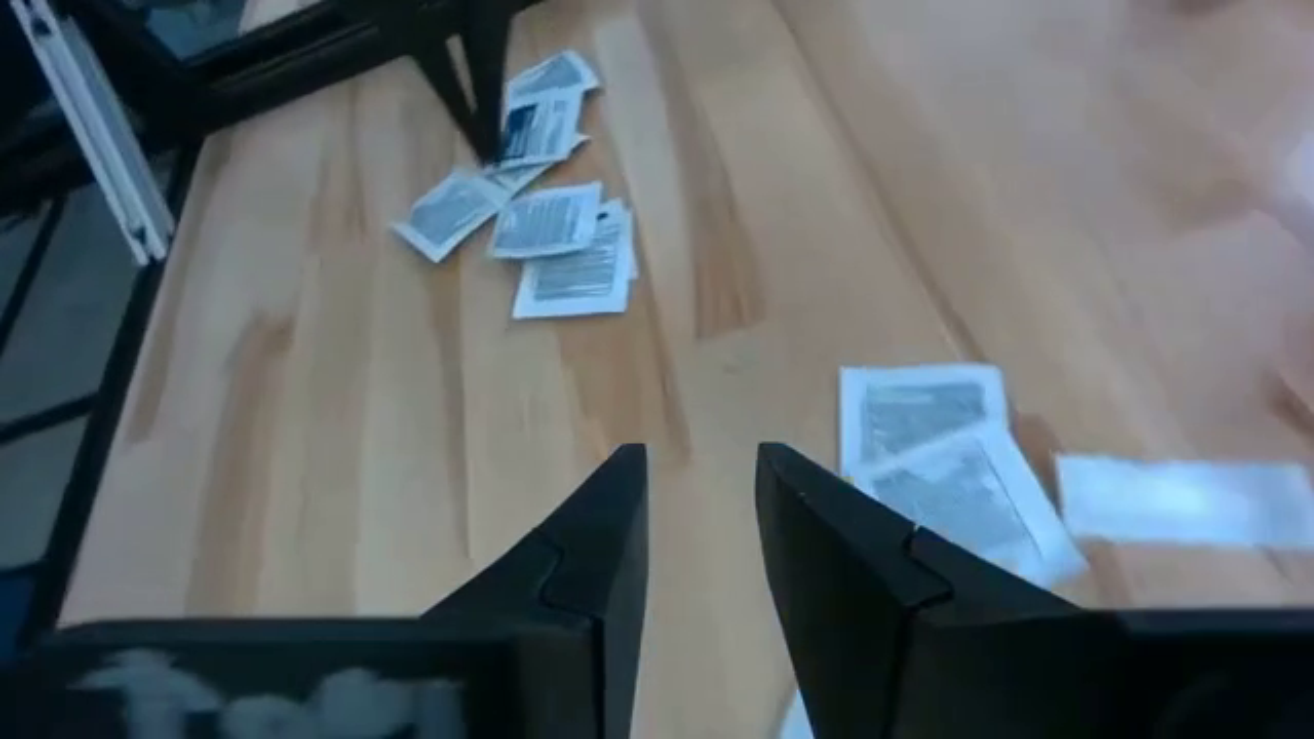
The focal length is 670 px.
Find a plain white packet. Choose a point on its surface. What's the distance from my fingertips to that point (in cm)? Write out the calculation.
Where the fingertips would meet: pixel (717, 482), depth ≈ 10.9 cm
Plain white packet: pixel (1224, 503), depth ≈ 18.2 cm
Forward = object depth - fingertip depth = 18.2 - 10.9 = 7.3 cm
Right of the fingertips ≈ 14.7 cm
Down from the fingertips ≈ 1.9 cm
Total distance = √(forward² + right² + down²) = √(7.3² + 14.7² + 1.9²) = 16.5 cm
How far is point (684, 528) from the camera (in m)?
0.22
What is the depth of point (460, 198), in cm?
33.8
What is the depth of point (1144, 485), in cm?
19.0
